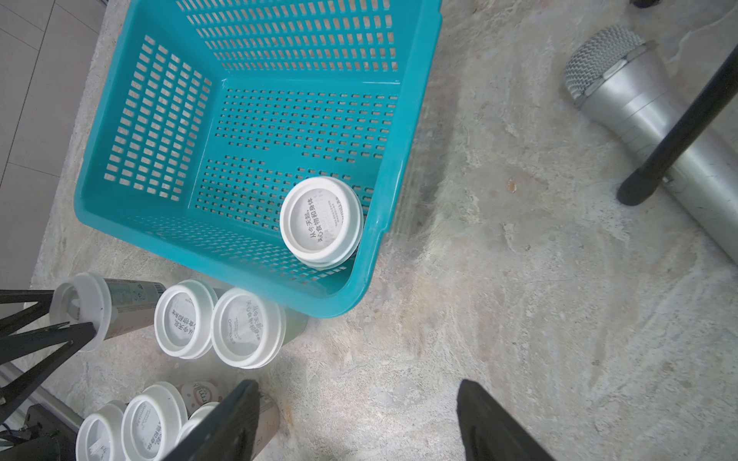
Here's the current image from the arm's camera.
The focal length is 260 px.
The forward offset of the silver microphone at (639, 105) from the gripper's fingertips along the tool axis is 14.6 cm.
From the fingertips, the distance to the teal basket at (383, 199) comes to 10.7 cm.
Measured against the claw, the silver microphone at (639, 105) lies right.
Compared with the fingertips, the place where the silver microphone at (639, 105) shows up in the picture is higher.
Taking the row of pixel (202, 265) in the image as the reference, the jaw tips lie below it.
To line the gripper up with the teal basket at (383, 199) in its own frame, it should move 1.5 cm right and 3.7 cm up.
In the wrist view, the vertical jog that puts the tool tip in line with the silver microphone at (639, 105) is 8.8 cm up.
